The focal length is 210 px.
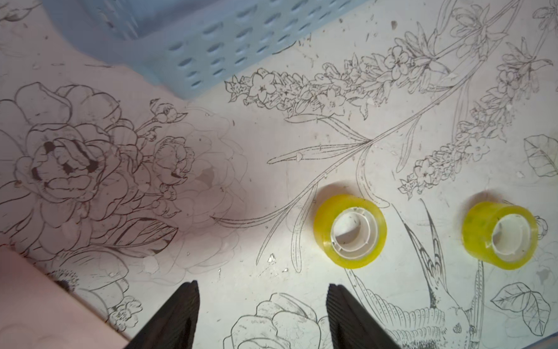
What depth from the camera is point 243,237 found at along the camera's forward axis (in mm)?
155

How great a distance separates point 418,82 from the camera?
174mm

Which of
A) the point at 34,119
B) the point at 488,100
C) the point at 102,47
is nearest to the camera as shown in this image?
the point at 102,47

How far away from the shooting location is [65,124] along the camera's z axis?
0.13m

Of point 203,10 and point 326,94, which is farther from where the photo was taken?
point 326,94

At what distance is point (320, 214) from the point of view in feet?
0.53

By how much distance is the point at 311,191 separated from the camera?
16.3 cm

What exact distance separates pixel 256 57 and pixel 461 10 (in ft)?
0.56

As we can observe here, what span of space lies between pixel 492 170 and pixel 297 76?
0.18 meters

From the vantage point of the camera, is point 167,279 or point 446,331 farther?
point 446,331

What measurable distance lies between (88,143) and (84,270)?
8.2 cm

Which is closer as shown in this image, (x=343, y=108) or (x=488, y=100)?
(x=343, y=108)

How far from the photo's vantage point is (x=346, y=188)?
0.17 metres

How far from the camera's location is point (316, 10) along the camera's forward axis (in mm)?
120

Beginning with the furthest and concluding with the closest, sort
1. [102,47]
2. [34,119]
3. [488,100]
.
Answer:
[488,100], [34,119], [102,47]

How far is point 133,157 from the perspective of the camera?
0.14 metres

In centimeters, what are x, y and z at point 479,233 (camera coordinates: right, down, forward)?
(15.7, 4.3, 17.8)

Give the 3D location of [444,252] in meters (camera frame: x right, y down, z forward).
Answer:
(0.137, 0.061, 0.187)

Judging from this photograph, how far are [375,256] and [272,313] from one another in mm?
86

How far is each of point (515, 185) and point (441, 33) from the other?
0.446ft

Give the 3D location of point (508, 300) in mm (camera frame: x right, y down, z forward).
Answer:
(200, 103, 201)

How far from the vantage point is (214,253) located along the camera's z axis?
0.15 meters
